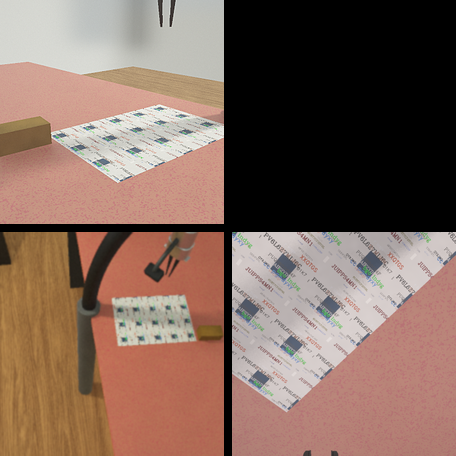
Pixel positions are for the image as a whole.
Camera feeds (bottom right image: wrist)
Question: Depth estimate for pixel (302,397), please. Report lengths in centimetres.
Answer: Approximately 33.9 centimetres.

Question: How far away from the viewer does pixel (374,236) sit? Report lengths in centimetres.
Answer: 26.5 centimetres, roughly.

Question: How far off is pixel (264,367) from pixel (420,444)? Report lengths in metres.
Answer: The distance is about 0.246 metres.

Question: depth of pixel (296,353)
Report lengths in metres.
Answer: Looks like 0.313 metres.

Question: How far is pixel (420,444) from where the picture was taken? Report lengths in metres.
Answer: Close to 0.382 metres.

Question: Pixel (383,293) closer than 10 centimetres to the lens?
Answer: no

